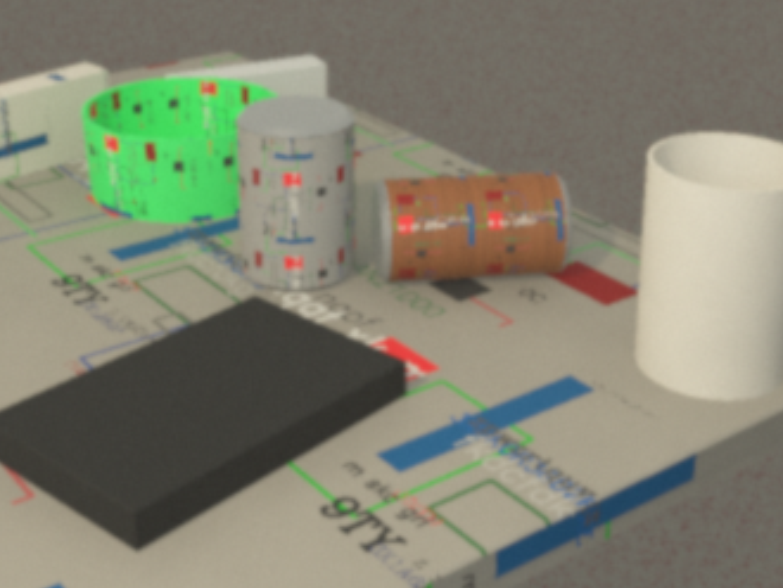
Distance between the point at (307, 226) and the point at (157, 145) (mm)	156 millimetres
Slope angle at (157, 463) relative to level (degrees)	0°
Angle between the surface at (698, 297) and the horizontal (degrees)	89°
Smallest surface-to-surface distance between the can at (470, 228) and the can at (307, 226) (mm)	12 millimetres
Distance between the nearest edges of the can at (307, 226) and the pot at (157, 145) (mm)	64 millimetres
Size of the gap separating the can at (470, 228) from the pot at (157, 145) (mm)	118 millimetres
